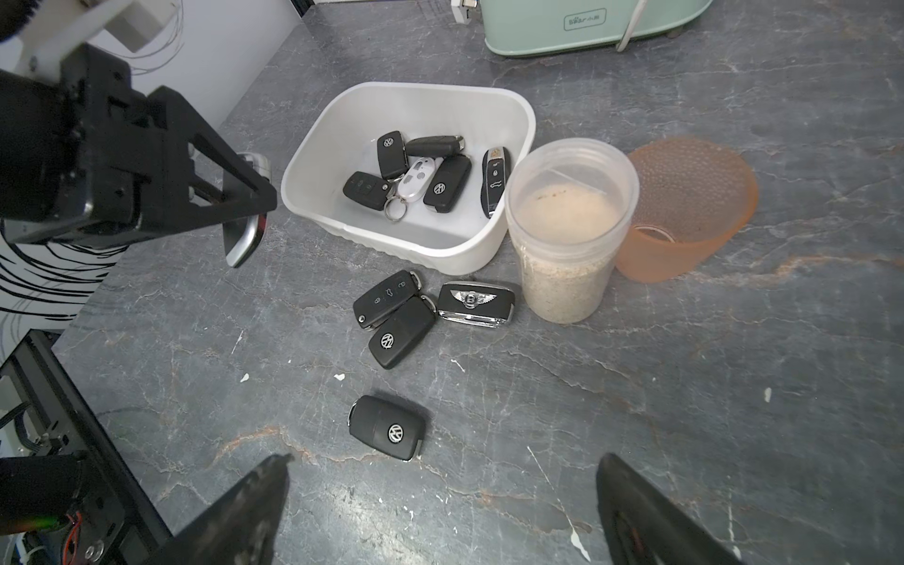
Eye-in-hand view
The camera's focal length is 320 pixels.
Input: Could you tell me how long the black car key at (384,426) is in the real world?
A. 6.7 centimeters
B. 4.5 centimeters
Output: A
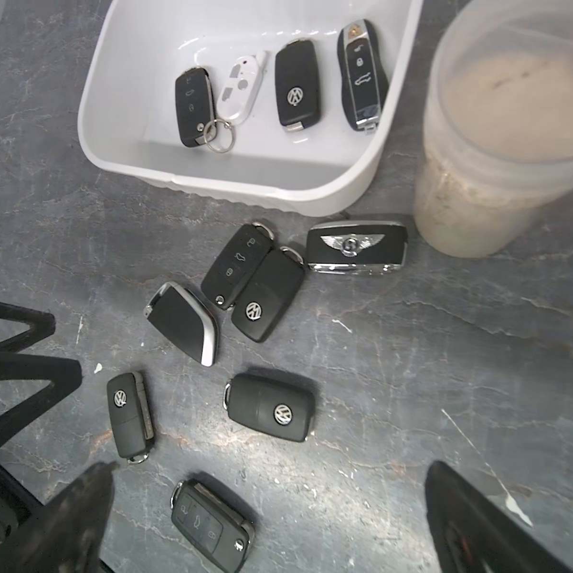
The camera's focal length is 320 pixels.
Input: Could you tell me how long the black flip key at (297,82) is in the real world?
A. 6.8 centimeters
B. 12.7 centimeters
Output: A
